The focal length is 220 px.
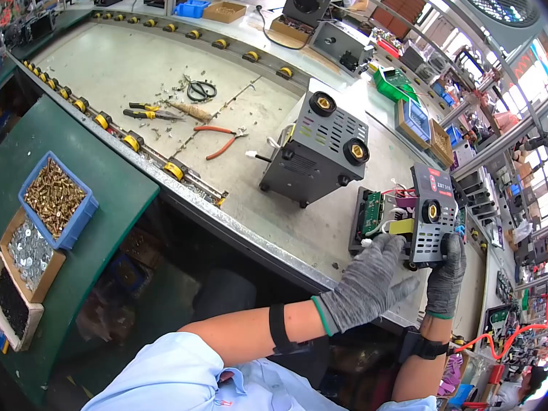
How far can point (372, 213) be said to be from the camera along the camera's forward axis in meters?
0.451

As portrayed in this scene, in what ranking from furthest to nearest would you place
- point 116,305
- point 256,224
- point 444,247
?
1. point 116,305
2. point 256,224
3. point 444,247

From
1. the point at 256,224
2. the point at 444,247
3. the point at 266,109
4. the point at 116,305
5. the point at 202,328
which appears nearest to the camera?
the point at 202,328

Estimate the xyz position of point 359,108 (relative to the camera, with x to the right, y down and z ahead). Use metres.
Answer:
(0.322, -0.362, 0.729)

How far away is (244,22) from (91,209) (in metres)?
0.997

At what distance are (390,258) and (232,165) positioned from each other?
428 millimetres

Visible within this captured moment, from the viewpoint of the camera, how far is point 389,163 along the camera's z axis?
0.642m

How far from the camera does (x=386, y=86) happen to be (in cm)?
77.7

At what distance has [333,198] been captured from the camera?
0.512 metres

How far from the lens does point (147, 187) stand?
0.388 metres

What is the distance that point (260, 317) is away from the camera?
28.4 centimetres

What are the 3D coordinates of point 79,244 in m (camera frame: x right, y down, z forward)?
(-0.376, 0.077, 0.300)

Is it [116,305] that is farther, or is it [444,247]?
[116,305]

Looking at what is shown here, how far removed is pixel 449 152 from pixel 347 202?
2.335 ft

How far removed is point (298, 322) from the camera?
10.76 inches

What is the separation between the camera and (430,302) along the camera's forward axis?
30.3 cm

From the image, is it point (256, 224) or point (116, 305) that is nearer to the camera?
point (256, 224)

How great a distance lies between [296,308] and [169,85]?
0.725m

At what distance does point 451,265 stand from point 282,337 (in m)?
0.295

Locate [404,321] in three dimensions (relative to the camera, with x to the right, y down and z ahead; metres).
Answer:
(0.342, 0.298, 0.442)

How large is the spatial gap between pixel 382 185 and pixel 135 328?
1215 millimetres

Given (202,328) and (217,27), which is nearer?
(202,328)

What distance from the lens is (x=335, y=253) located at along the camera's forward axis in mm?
465
